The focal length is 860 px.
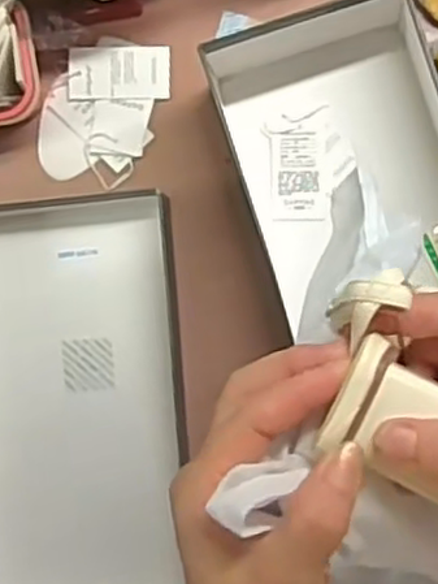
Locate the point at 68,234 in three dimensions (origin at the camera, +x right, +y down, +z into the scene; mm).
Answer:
(-118, -46, 690)

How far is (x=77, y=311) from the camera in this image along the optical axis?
0.686m

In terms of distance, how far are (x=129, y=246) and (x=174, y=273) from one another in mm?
45

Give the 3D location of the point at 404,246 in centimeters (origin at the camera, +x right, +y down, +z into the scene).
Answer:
(8.9, -2.2, 40.7)

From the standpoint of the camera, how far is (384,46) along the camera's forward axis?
65.9 centimetres

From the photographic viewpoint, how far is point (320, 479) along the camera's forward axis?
31.3 cm

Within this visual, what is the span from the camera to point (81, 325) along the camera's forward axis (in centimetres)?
68.6

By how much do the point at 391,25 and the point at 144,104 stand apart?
20.4cm

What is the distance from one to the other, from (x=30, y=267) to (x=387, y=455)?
0.438m

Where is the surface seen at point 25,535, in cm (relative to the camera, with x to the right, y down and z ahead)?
(-14.3, 18.0, 67.5)

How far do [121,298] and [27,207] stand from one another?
0.106 m

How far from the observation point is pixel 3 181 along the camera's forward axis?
2.293 feet

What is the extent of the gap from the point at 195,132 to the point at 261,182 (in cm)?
6.8

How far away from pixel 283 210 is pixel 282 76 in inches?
4.29

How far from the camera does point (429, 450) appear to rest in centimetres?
30.4

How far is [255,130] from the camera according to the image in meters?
0.663

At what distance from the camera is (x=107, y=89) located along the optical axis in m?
0.683

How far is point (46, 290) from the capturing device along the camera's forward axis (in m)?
0.689
